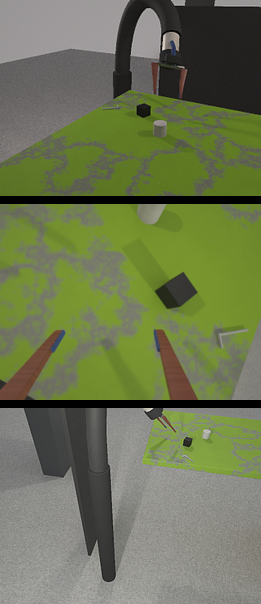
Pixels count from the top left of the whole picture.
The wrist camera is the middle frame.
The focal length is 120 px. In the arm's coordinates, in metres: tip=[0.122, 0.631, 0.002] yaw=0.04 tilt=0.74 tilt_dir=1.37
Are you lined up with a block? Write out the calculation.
Block: pixel (176, 291)
Spot straight below the gripper: (107, 327)
Error right in the image ~ 0.077 m
Error up in the image ~ 0.042 m
Image right, in the arm's axes = (cos(yaw), sin(yaw)) = (cos(0.04), sin(0.04)) = (0.999, 0.040)
Image up, in the arm's axes = (-sin(yaw), cos(yaw)) = (-0.040, 0.999)
Move = error right * image right + error up * image up = 0.077 * (0.999, 0.040) + 0.042 * (-0.040, 0.999) = (0.075, 0.045) m
New position = tip + move = (0.122, 0.631) + (0.075, 0.045) = (0.197, 0.676) m
Length of the move = sqrt(0.075**2 + 0.045**2) = 0.087 m
Lined up (within 0.02 m)? 0.087 >= 0.02, so no
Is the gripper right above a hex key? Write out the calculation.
Hex key: pixel (228, 333)
Spot straight below the gripper: (107, 327)
Error right in the image ~ 0.177 m
Error up in the image ~ -0.012 m
Image right, in the arm's axes = (cos(yaw), sin(yaw)) = (cos(0.04), sin(0.04)) = (0.999, 0.040)
Image up, in the arm's axes = (-sin(yaw), cos(yaw)) = (-0.040, 0.999)
Move = error right * image right + error up * image up = 0.177 * (0.999, 0.040) + (-0.012) * (-0.040, 0.999) = (0.177, -0.005) m
New position = tip + move = (0.122, 0.631) + (0.177, -0.005) = (0.299, 0.626) m
Length of the move = sqrt(0.177**2 + (-0.005)**2) = 0.177 m
Lined up (within 0.02 m)? 0.177 >= 0.02, so no
